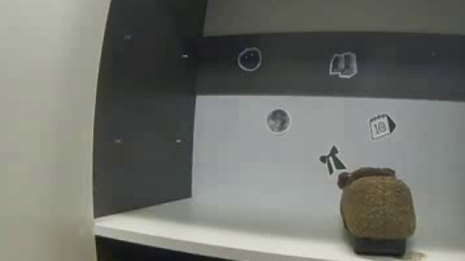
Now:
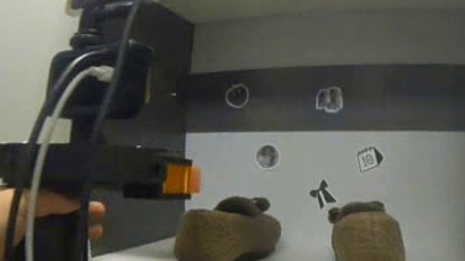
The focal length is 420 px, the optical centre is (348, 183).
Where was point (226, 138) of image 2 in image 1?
[237, 101]
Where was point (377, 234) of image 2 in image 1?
[388, 199]
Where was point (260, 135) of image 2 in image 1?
[271, 99]
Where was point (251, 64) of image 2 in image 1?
[265, 29]
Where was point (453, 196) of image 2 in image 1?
out of view
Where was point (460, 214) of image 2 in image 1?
out of view
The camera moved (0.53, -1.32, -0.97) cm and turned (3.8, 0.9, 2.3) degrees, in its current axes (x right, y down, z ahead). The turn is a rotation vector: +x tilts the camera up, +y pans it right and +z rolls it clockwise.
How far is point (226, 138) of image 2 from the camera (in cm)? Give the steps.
In image 1: (237, 101)
Lens distortion: too large to triangulate
Estimated depth ≈ 69.6 cm
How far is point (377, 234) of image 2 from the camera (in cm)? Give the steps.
In image 1: (388, 199)
Lens distortion: too large to triangulate
Estimated depth ≈ 42.5 cm
